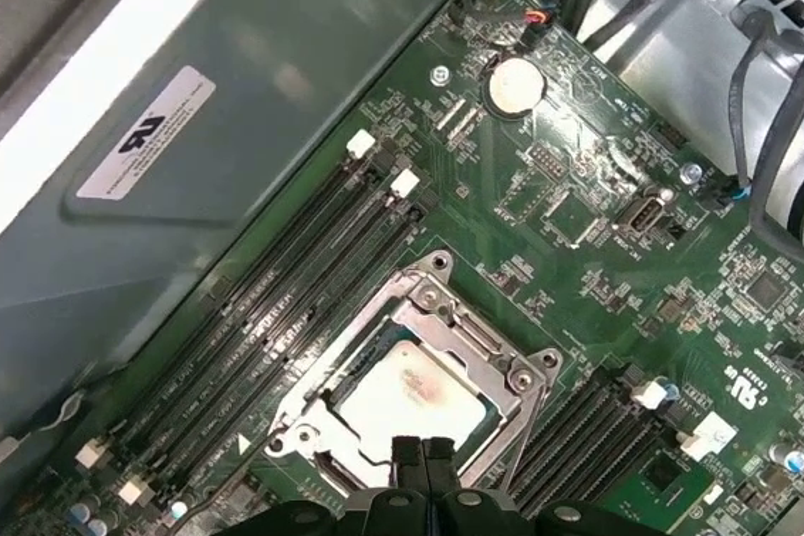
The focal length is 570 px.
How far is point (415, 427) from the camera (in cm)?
20.7
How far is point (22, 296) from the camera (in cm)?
10.9
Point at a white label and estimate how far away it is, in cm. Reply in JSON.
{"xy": [158, 125], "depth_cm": 10.3}
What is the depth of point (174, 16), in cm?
6.4
